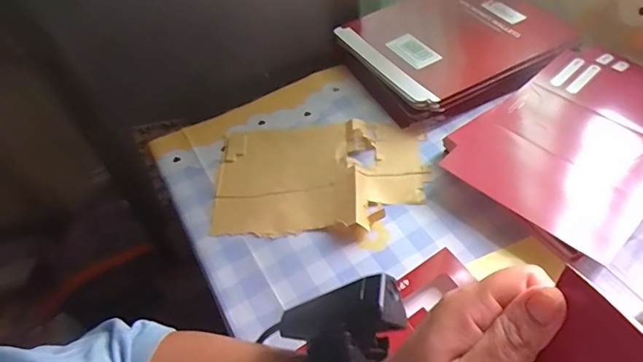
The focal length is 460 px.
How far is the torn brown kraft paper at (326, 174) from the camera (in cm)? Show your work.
Edges: (215, 186), (429, 170)
Real span ≈ 23.9 cm
Apparent span = √((429 − 215)² + (186 − 170)²) = 215 px
Depth = focal length × real span ÷ apparent span = 460 × 23.9 ÷ 215 = 51.1 cm
